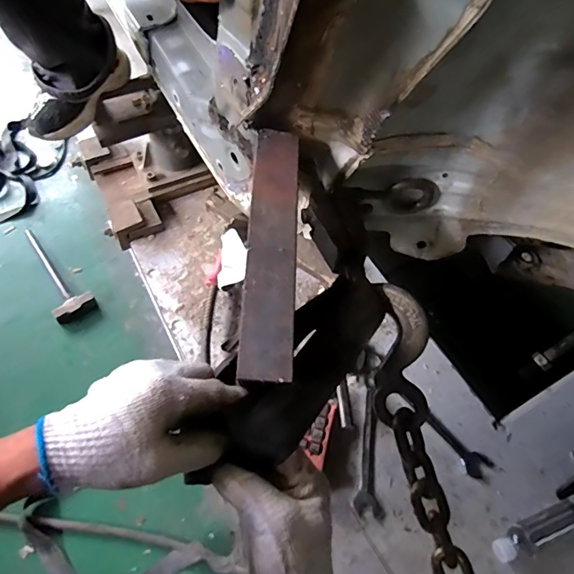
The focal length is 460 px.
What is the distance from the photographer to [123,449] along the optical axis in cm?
32.3

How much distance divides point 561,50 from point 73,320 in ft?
5.022

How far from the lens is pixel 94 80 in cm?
81.5

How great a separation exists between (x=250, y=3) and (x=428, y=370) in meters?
0.804

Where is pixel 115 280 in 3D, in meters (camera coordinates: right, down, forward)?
(-0.628, -0.025, 1.657)

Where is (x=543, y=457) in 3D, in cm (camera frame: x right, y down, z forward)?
(48.0, 31.8, 90.5)

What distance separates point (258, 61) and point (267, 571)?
1.402 ft

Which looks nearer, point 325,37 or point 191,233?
point 325,37

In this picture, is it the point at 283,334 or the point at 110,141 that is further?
the point at 110,141

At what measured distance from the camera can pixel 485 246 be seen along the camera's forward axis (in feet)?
2.384

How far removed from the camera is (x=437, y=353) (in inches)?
40.30

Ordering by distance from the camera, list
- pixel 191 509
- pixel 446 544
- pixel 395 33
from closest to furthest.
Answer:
pixel 395 33
pixel 446 544
pixel 191 509

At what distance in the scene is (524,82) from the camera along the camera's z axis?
46.5cm

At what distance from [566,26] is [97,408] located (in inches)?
19.19

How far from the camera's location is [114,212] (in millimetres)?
1105

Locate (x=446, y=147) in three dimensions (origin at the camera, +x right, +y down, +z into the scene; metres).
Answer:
(0.201, -0.178, 0.580)

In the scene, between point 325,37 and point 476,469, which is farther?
point 476,469

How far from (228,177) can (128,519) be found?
103.6 cm

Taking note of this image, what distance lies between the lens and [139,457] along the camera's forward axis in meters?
0.326

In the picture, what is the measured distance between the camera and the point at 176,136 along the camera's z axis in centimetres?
103.9

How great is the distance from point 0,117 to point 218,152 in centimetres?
230.0

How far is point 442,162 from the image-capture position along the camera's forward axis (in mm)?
606

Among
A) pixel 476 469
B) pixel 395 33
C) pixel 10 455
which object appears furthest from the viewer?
pixel 476 469
